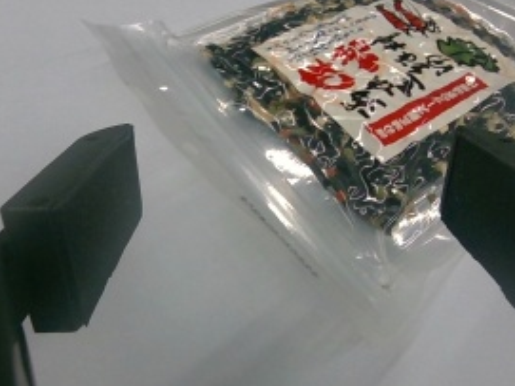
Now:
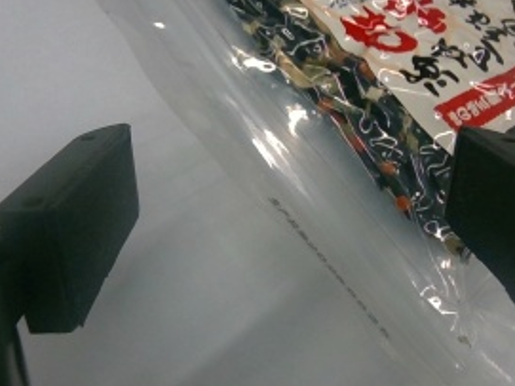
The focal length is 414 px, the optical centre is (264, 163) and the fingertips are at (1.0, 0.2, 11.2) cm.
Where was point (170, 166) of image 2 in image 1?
[171, 183]
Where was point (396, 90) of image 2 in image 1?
[337, 117]
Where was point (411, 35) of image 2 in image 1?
[351, 75]
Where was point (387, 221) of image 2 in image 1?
[333, 210]
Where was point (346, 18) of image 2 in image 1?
[303, 68]
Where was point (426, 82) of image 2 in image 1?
[360, 109]
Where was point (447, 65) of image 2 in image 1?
[377, 95]
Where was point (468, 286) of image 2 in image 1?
[388, 250]
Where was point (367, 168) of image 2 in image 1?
[314, 174]
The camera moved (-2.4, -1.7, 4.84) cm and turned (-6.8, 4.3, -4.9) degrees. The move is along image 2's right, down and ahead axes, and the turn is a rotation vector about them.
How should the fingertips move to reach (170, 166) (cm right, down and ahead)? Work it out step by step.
In image 1: (171, 183)
Lens distortion: small
With the camera's turn undone = (171, 183) rotated by (6.8, -4.3, 4.9) degrees = (138, 124)
Parallax in y = 124 - 166 = -42 px
Pixels from centre = 124 - 163 = -39 px
Depth = (focal length * move down - pixels from centre * move ahead) / parallax = (414 * (-1.7) - (-39) * 4.84) / (-42) = (-703.8 - (-188.76)) / (-42) = -515.04 / (-42) = 12.3 cm
Right of the camera = (x - centre x) * depth / focal length = (170 - 264) * 12.3 / 414 = -2.8 cm
Down from the camera = (y - centre y) * depth / focal length = (166 - 163) * 12.3 / 414 = 0.1 cm
From the fingertips = (right, down, depth) - fingertips = (-2.8, 0.1, 12.3) - (1.0, 0.2, 11.2) = (-3.8, -0.1, 1.1) cm
Is that point where the fingertips would close? maybe
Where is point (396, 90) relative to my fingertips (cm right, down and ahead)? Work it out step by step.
In image 1: (337, 117)
Lens distortion: small
With the camera's turn undone = (337, 117) rotated by (6.8, -4.3, 4.9) degrees = (312, 72)
Parallax in x = 312 - 396 = -84 px
Pixels from centre = 312 - 264 = 48 px
Depth = (focal length * move right - pixels from centre * move ahead) / parallax = (414 * (-2.4) - 48 * 4.84) / (-84) = (-993.6 - 232.32) / (-84) = -1225.92 / (-84) = 14.6 cm
Right of the camera = (x - centre x) * depth / focal length = (396 - 264) * 14.6 / 414 = 4.7 cm
Down from the camera = (y - centre y) * depth / focal length = (90 - 163) * 14.6 / 414 = -2.6 cm
From the fingertips = (right, down, depth) - fingertips = (4.7, -2.6, 14.6) - (1.0, 0.2, 11.2) = (3.7, -2.8, 3.4) cm
Is that point where the fingertips would close? no
